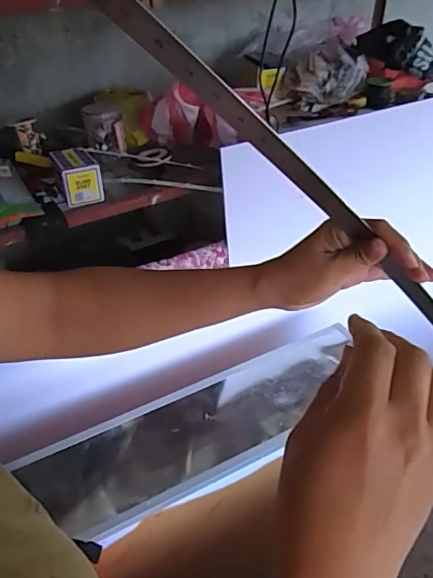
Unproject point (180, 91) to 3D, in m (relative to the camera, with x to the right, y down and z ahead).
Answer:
(-0.082, -0.445, 1.067)

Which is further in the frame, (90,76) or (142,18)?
(90,76)

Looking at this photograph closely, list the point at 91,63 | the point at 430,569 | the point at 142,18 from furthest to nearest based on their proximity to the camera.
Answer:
the point at 430,569, the point at 91,63, the point at 142,18

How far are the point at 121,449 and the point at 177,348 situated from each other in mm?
718

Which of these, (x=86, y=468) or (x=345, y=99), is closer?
(x=345, y=99)

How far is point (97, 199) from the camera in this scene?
3.235 feet

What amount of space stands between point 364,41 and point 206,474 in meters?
1.32

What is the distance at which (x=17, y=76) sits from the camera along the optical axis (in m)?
1.26

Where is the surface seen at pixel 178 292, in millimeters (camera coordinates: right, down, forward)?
(-40, 4, 473)

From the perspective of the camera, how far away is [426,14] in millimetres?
1913

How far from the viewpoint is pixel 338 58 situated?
4.352ft

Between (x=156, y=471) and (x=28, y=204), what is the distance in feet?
3.71

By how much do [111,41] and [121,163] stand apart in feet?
1.11

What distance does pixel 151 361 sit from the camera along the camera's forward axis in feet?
3.73

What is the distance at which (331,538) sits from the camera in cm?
22.6

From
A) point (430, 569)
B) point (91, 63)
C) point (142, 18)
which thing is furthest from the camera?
point (430, 569)

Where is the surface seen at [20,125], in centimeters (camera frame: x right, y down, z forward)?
(-43.6, -36.1, 102.7)

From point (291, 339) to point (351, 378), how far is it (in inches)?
35.44

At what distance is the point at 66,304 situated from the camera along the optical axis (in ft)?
1.46

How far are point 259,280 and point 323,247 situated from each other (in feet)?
0.22

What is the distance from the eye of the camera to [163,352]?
1139 millimetres

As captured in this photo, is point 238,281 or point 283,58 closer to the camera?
point 238,281

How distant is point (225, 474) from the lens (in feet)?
2.85
